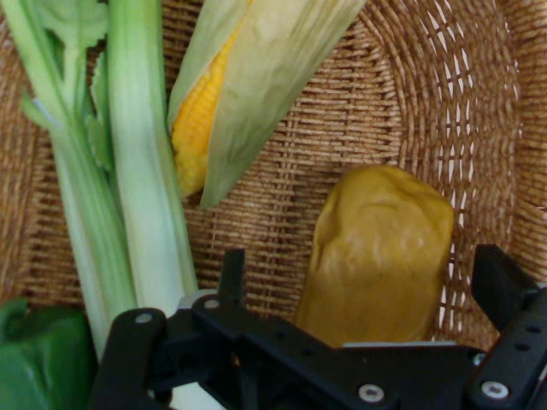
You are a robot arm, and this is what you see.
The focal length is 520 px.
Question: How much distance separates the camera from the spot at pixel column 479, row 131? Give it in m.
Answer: 0.216 metres

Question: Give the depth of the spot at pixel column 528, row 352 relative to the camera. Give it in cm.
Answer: 10.4 centimetres

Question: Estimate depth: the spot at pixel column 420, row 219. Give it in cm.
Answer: 19.3 centimetres

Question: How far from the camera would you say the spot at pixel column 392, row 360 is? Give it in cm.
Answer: 11.4 centimetres

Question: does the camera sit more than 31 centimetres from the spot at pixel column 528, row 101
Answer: no

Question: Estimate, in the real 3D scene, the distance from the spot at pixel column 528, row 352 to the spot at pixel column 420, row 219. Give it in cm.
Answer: 9.2 centimetres

